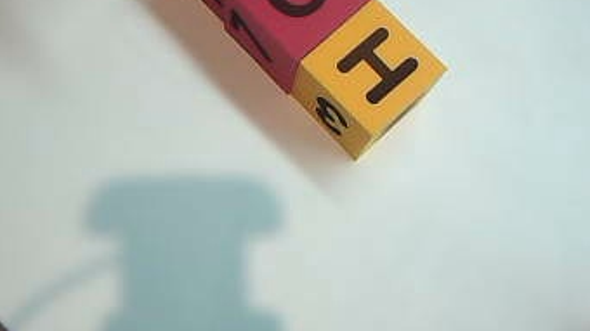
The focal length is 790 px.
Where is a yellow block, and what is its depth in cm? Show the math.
Location: (370, 71)
Edges: (320, 121), (409, 31)
Size in the image = sqrt((409 - 320)**2 + (121 - 31)**2) = 127 px
Physical size ~ 6.1 cm
Depth = focal length * physical size / size in the image = 790 * 6.1 / 127 = 37.9 cm
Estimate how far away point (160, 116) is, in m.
0.410
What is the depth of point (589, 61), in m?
0.428
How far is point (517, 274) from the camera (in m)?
0.397
